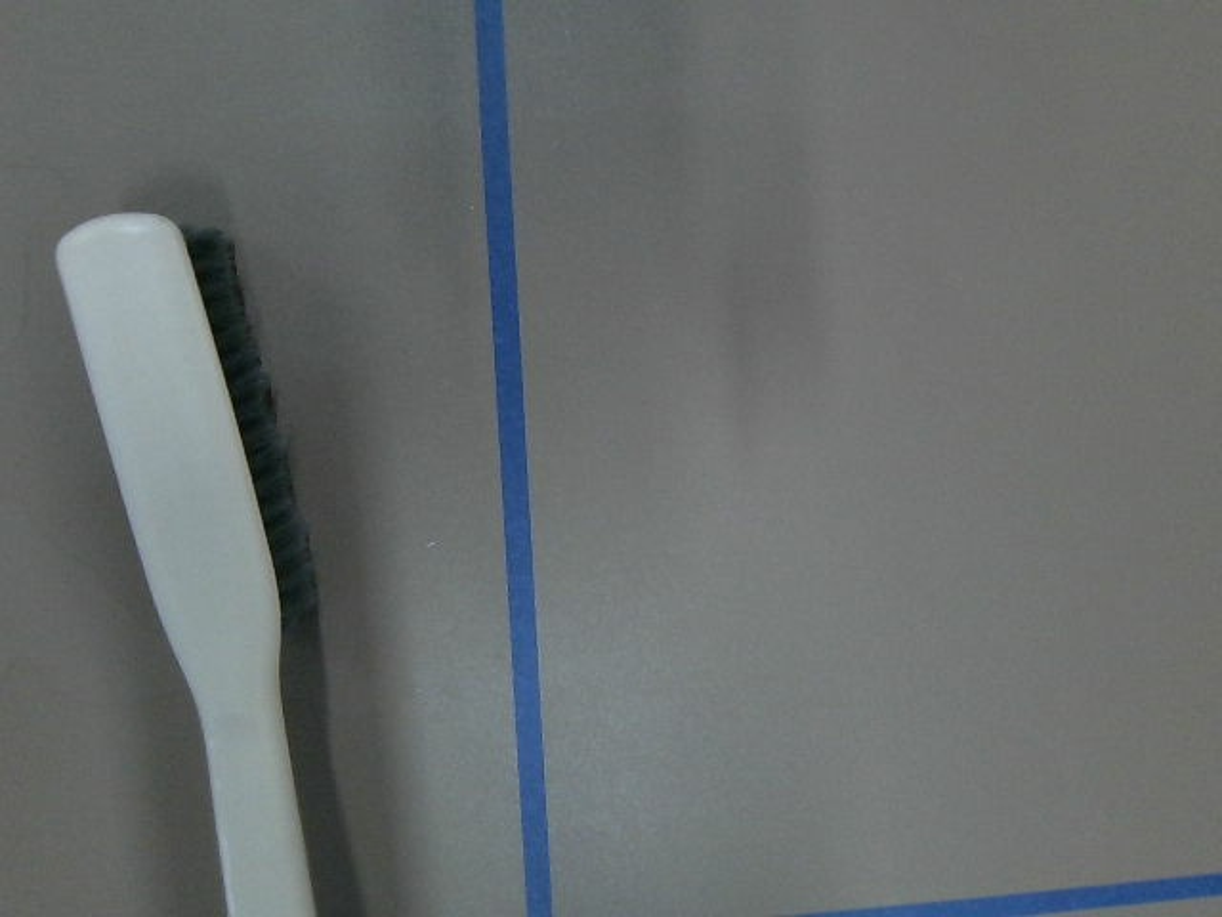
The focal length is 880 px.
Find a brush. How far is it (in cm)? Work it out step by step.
Pixel: (180, 386)
Edge pixels: (134, 214), (309, 877)
Apparent size = √((309 − 134)² + (877 − 214)²) = 686 px
True size ≈ 21.6 cm
Depth = focal length × true size ÷ apparent size = 880 × 21.6 ÷ 686 = 27.7 cm
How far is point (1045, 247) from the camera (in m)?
0.335
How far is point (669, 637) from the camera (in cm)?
34.0
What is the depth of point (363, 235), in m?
0.318
